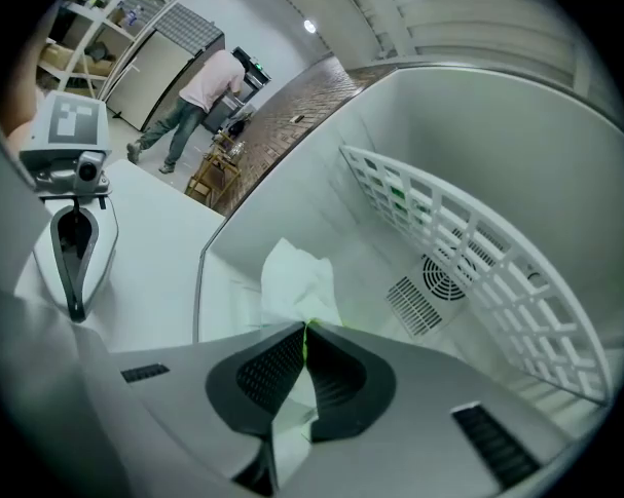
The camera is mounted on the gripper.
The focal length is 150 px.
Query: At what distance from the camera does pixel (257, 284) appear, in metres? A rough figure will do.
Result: 0.27
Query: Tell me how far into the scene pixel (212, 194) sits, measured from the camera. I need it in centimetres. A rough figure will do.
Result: 150
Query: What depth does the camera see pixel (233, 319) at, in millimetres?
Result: 184
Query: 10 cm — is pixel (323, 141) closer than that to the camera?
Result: no
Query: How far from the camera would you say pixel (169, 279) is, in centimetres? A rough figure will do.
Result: 19
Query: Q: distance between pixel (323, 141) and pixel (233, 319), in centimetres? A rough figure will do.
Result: 26
